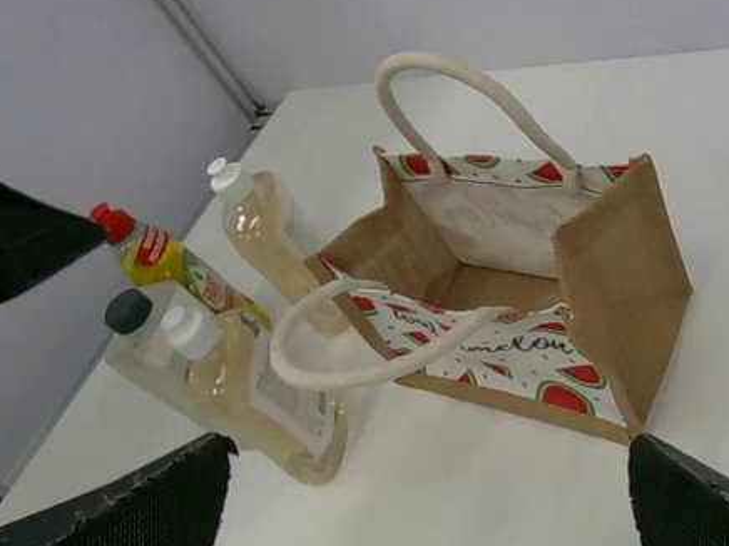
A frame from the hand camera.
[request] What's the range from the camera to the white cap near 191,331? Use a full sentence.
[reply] Measured from the camera, the white cap near 191,331 is 443 mm away.
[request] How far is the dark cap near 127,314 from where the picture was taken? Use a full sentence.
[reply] The range from the camera to the dark cap near 127,314 is 482 mm.
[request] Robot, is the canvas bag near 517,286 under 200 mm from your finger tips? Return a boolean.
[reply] False
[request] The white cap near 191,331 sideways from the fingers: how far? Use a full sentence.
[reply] Measured left/right from the fingertips, the white cap near 191,331 sits 165 mm left.
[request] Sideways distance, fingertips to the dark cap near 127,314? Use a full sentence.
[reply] In the left-right direction, the dark cap near 127,314 is displaced from the claw by 227 mm left.
